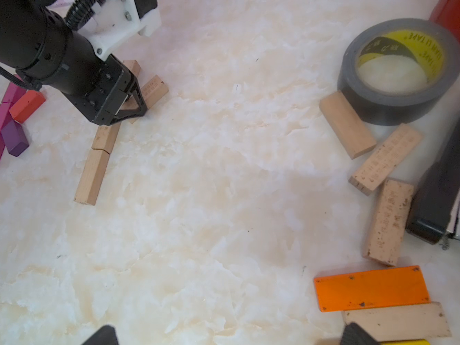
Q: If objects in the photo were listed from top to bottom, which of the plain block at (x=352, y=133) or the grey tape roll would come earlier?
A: the grey tape roll
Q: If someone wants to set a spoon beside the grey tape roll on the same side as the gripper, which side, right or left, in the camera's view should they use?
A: left
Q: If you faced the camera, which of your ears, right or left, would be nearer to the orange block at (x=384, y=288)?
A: left
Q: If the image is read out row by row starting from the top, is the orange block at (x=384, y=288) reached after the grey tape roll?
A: yes
